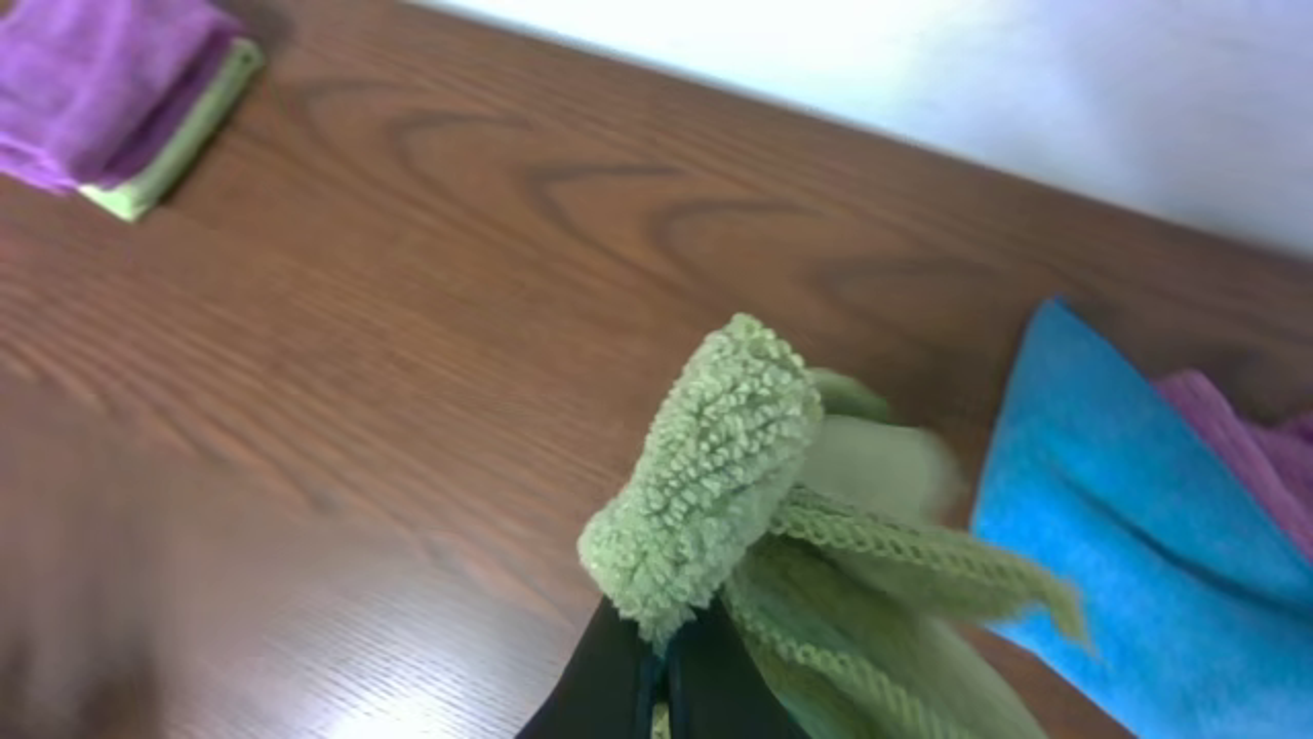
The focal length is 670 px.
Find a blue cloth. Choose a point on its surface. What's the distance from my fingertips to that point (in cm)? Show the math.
Where the fingertips would meet: pixel (649, 611), depth ≈ 9.5 cm
Blue cloth: pixel (1115, 501), depth ≈ 32.0 cm
Ahead = object depth − fingertip depth = 32.0 − 9.5 = 22.5 cm
Right of the fingertips ≈ 22.5 cm
Down from the fingertips ≈ 3.1 cm
Total distance = √(ahead² + right² + down²) = √(22.5² + 22.5² + 3.1²) = 32.0 cm
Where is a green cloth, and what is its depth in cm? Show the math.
Pixel: (138, 193)
Opposite edges: (105, 208), (262, 58)
Apparent span = √((262 − 105)² + (208 − 58)²) = 217 px
Real span ≈ 15.3 cm
Distance from the camera = focal length × real span / apparent span = 670 × 15.3 / 217 = 47.2 cm
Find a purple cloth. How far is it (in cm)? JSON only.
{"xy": [107, 60], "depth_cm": 41.6}
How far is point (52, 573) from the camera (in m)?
0.413
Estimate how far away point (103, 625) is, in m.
0.401
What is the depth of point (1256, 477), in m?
0.308
